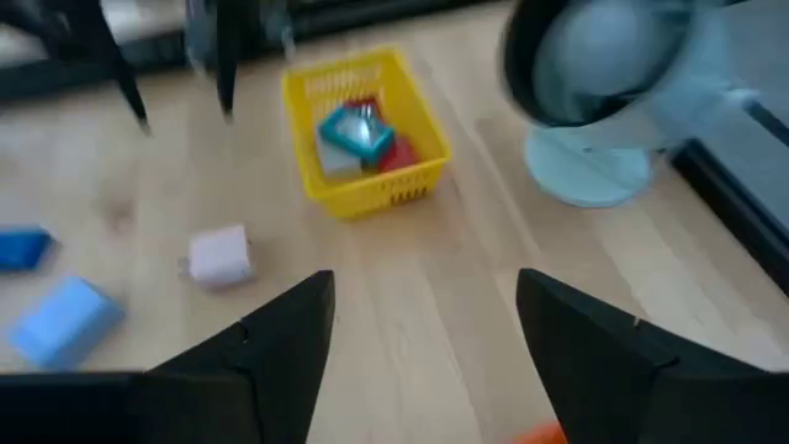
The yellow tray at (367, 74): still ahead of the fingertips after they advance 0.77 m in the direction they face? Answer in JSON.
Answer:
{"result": false}
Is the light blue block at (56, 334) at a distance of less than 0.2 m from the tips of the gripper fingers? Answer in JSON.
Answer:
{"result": false}
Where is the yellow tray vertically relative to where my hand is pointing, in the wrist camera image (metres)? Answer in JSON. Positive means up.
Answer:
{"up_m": 0.051}
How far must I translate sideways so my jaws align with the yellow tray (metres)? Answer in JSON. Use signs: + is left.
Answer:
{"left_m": 0.036}
